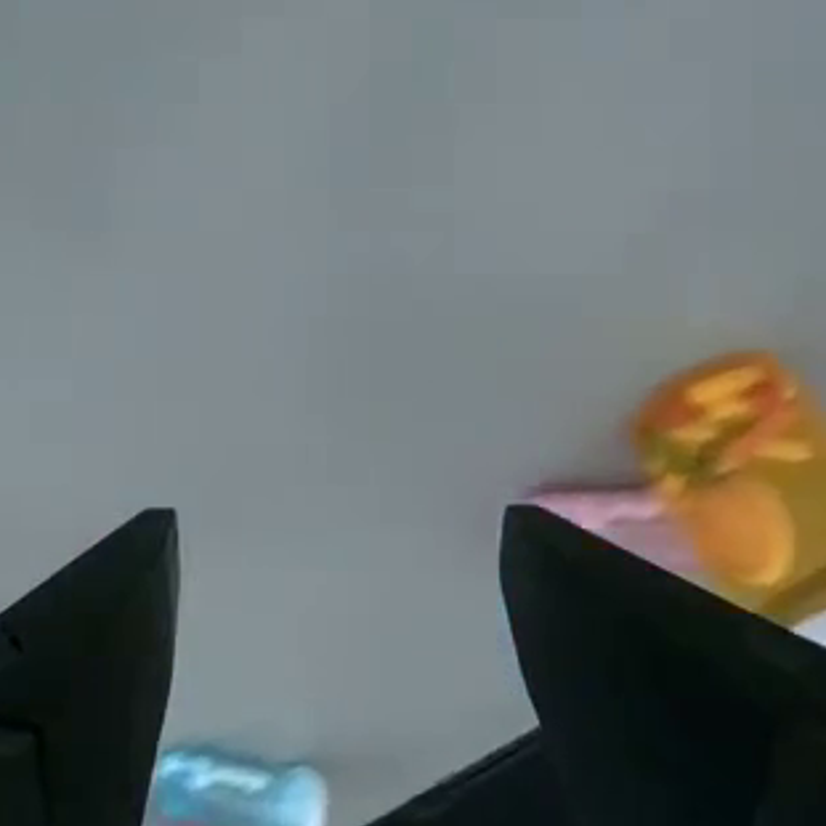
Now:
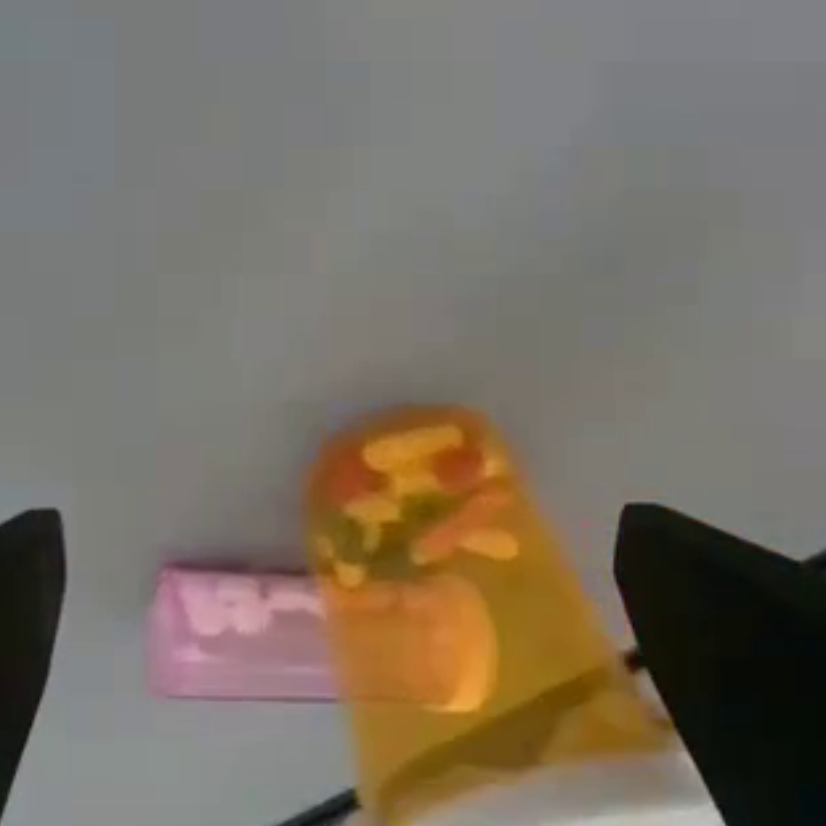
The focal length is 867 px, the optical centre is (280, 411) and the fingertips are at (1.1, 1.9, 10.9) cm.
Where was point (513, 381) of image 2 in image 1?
[805, 330]
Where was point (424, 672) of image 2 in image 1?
[726, 556]
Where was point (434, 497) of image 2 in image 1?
[741, 419]
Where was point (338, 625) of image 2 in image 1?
[660, 524]
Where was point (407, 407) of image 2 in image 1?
[722, 357]
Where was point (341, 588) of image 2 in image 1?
[665, 494]
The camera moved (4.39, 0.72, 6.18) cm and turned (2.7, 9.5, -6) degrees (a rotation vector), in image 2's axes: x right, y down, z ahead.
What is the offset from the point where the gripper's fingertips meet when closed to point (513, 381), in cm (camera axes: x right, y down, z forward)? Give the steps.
In image 1: (805, 330)
Lens distortion: small
Corrected for the turn = (805, 330) rotated by (-2.7, -9.5, 6) degrees = (627, 420)
Parallax in x = 627 - 513 = 114 px
Pixels from centre = 627 - 280 = 347 px
Depth = (focal length · move right - pixels from centre · move ahead) / parallax = (867 · 4.39 - 347 · 6.18) / 114 = (3806.13 - 2144.46) / 114 = 1661.67 / 114 = 14.6 cm
Right of the camera = (x - centre x) · depth / focal length = (513 - 280) · 14.6 / 867 = 3.9 cm
Down from the camera = (y - centre y) · depth / focal length = (381 - 411) · 14.6 / 867 = -0.5 cm
From the fingertips = (right, down, depth) - fingertips = (3.9, -0.5, 14.6) - (1.1, 1.9, 10.9) = (2.8, -2.4, 3.7) cm
Between the fingers? no
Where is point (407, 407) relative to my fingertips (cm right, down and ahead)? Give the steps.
In image 1: (722, 357)
Lens distortion: small
Corrected for the turn = (722, 357) rotated by (-2.7, -9.5, 6) degrees = (554, 436)
Parallax in x = 554 - 407 = 147 px
Pixels from centre = 554 - 280 = 274 px
Depth = (focal length · move right - pixels from centre · move ahead) / parallax = (867 · 4.39 - 274 · 6.18) / 147 = (3806.13 - 1693.32) / 147 = 2112.81 / 147 = 14.4 cm
Right of the camera = (x - centre x) · depth / focal length = (407 - 280) · 14.4 / 867 = 2.1 cm
Down from the camera = (y - centre y) · depth / focal length = (407 - 411) · 14.4 / 867 = -0.1 cm
From the fingertips = (right, down, depth) - fingertips = (2.1, -0.1, 14.4) - (1.1, 1.9, 10.9) = (1.0, -2.0, 3.5) cm
Between the fingers? no
